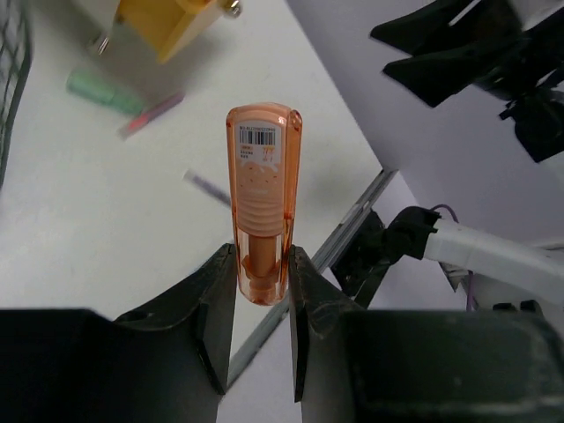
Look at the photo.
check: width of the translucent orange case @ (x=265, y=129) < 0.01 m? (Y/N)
N.

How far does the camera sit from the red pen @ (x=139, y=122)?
About 438 mm.

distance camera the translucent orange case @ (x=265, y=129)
The depth is 117 mm.

